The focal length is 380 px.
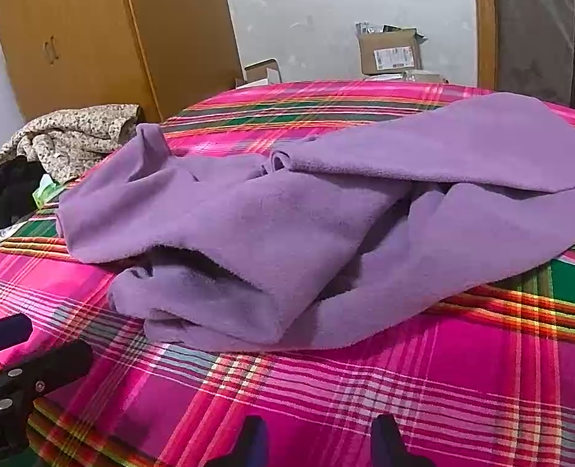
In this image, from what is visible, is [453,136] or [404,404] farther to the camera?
[453,136]

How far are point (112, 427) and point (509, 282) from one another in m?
0.228

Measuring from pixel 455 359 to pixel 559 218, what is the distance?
15.5 cm

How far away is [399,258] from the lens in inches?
7.89

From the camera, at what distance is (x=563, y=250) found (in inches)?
7.43

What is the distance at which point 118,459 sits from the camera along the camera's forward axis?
0.138 meters

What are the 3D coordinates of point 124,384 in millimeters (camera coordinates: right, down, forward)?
(-89, 75, 175)

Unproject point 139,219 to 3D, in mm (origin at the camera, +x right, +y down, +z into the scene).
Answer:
(-132, -18, 321)

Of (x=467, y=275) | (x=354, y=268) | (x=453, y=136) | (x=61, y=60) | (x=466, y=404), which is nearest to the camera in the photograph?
(x=466, y=404)

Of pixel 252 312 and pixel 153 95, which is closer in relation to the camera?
pixel 252 312

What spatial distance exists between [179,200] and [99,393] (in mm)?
193

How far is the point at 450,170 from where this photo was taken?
8.93 inches

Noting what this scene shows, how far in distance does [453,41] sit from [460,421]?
55.15 inches

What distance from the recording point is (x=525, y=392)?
12.8 centimetres

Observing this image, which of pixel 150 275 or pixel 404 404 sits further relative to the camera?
pixel 150 275

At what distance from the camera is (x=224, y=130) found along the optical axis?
0.518 meters

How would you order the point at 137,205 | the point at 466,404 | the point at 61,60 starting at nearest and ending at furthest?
the point at 466,404, the point at 137,205, the point at 61,60

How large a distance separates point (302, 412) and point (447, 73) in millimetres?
1404

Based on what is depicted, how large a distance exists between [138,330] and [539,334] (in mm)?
224

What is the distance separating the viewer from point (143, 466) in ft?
0.437

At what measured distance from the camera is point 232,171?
1.176 feet

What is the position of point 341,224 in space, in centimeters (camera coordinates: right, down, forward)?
(2.8, -0.5, 19.2)

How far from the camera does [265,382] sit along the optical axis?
16.1 centimetres
